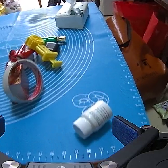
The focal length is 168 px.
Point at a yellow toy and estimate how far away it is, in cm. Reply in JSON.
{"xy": [45, 52], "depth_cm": 39.3}
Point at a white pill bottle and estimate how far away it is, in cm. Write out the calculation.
Position in the image: (93, 119)
Endpoints: (76, 133), (108, 105)
Size in the image = sqrt((108 - 76)**2 + (133 - 105)**2) = 43 px
Real size ~ 7.0 cm
Distance from the camera = focal length * real size / size in the image = 168 * 7.0 / 43 = 27.3 cm
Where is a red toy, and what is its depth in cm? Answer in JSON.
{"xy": [21, 53], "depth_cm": 37.5}
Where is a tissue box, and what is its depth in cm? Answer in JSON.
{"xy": [72, 14], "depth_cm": 49.7}
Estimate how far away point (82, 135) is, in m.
0.255
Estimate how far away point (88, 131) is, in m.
0.251
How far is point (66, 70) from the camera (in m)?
0.394
